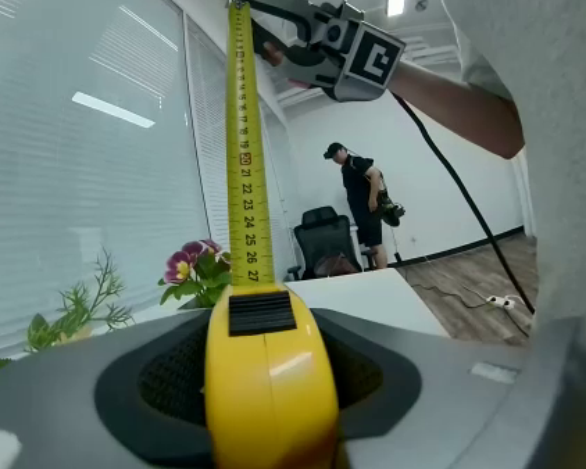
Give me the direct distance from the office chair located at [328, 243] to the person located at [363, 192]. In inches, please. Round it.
It's about 28 inches.
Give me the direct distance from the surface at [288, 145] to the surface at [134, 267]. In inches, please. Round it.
It's about 104 inches.
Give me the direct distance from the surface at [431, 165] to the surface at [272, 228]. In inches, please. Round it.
It's about 102 inches.
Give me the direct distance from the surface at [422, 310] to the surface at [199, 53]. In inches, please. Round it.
It's about 59 inches.
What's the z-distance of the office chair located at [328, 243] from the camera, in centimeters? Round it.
I'd estimate 185 centimeters.
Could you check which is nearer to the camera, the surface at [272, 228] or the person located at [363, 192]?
The surface at [272, 228] sits closer.
